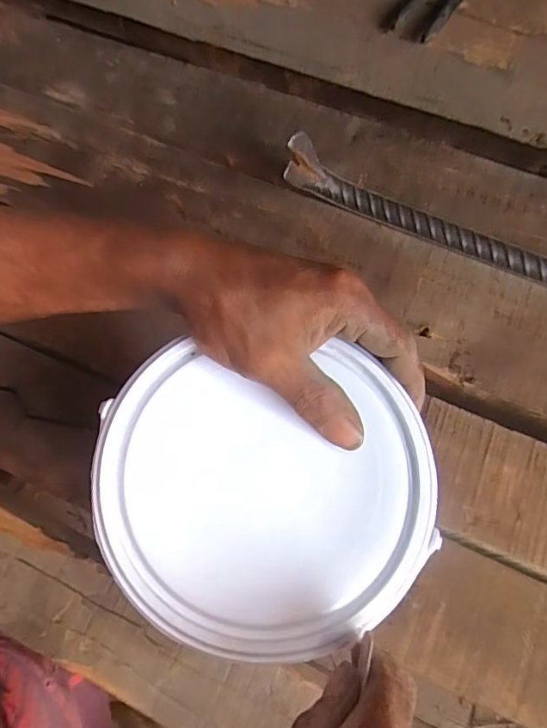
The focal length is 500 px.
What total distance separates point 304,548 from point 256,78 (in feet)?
1.872

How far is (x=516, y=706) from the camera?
1.320ft

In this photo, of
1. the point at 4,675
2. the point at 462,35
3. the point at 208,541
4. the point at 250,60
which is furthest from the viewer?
the point at 250,60

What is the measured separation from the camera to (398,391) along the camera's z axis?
0.285m

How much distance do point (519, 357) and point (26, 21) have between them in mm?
707

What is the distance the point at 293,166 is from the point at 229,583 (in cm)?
40.0

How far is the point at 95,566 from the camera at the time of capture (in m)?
0.374

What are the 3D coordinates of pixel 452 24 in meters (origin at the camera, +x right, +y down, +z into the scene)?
(0.172, -0.329, 0.503)

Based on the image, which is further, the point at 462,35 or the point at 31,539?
the point at 462,35

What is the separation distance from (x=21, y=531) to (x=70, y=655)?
10.0 centimetres

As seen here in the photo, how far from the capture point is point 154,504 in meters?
0.261

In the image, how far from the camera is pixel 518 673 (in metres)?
0.409

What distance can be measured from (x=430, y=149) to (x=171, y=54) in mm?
339

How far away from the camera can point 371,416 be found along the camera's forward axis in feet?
0.922

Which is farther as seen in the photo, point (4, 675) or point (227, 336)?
point (4, 675)

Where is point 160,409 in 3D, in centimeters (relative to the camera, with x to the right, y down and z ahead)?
(-6.5, 2.6, 27.8)

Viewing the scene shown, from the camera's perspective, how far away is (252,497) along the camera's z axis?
0.864ft

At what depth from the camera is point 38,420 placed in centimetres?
46.0

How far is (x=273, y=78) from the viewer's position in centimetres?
60.3

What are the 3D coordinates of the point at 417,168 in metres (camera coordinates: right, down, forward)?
(0.163, -0.224, 0.590)

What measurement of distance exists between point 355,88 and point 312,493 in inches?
19.57

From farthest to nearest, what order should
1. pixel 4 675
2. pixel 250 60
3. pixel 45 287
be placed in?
pixel 250 60, pixel 4 675, pixel 45 287

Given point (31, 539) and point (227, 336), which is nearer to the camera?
point (227, 336)
